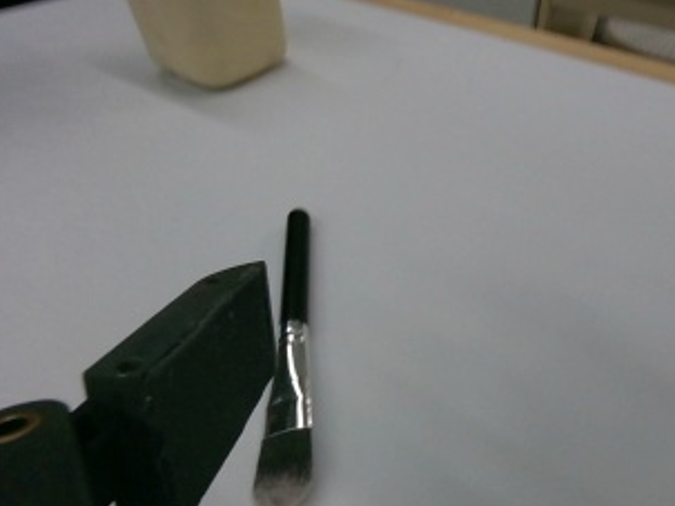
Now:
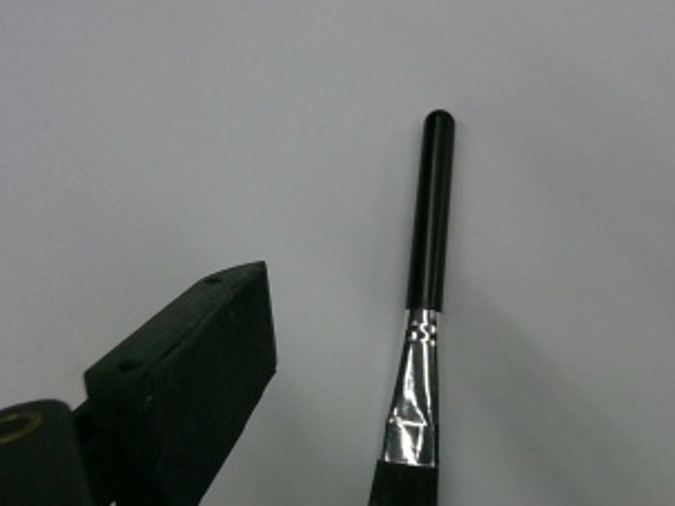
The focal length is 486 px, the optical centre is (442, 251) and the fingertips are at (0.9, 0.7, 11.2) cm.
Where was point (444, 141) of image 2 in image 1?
[303, 227]
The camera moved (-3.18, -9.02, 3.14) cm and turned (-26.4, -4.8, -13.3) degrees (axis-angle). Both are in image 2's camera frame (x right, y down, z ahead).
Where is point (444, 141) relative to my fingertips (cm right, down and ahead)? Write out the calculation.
Match in image 1: (303, 227)
Lens distortion: small
Without the rotation = (303, 227) rotated by (26.4, 4.8, 13.3) degrees = (367, -49)
Shift in y = -49 - 141 = -190 px
Pixels from centre = -49 - 251 = -300 px
Depth = (focal length · move down - pixels from centre · move ahead) / shift = (486 · (-9.02) - (-300) · 3.14) / (-190) = (-4383.72 - (-942)) / (-190) = -3441.72 / (-190) = 18.1 cm
Right of the camera = (x - centre x) · depth / focal length = (444 - 442) · 18.1 / 486 = 0.1 cm
Down from the camera = (y - centre y) · depth / focal length = (141 - 251) · 18.1 / 486 = -4.1 cm
Offset = (right, down, depth) - fingertips = (0.1, -4.1, 18.1) - (0.9, 0.7, 11.2) = (-0.8, -4.8, 6.9) cm
Between the fingers? no
